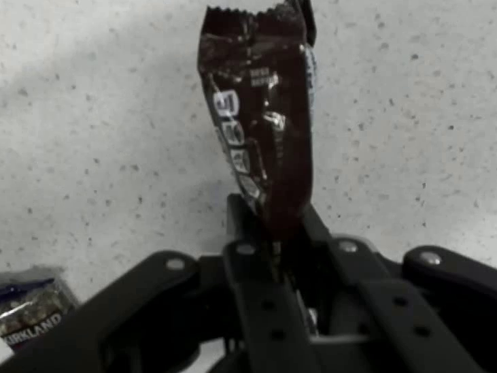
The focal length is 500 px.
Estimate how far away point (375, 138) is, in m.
0.192
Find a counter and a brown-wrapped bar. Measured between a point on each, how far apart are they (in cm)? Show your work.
Counter: pixel (453, 124), depth: about 18.8 cm
Brown-wrapped bar: pixel (266, 111), depth: about 12.5 cm
Difference across the image: about 8.1 cm
Depth difference = 18.8 - 12.5 = 6.3 cm
Straight-line distance = sqrt(difference across the image^2 + depth difference^2) = sqrt(8.1^2 + 6.3^2) = 10.3 cm
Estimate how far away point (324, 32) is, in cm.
17.7
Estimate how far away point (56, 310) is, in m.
0.221
